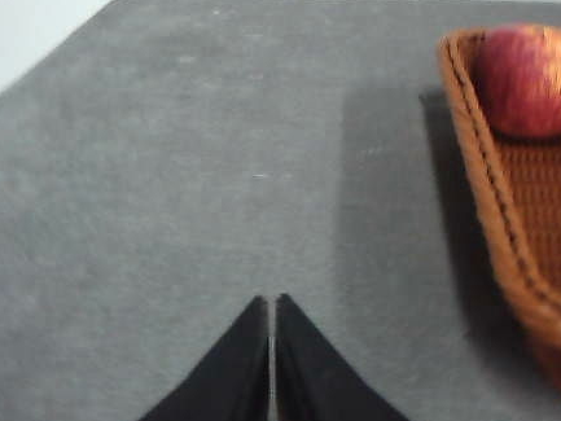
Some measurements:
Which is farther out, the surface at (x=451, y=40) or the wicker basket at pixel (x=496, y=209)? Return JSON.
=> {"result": "surface at (x=451, y=40)"}
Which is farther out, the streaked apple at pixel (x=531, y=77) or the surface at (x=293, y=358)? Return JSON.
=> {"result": "streaked apple at pixel (x=531, y=77)"}
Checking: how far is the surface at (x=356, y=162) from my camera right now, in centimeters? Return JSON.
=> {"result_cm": 39.0}
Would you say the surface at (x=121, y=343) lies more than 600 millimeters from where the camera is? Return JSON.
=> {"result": false}
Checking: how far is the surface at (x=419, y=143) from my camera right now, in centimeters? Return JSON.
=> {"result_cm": 41.1}
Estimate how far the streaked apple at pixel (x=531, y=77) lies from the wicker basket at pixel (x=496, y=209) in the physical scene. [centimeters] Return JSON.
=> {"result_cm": 14.4}
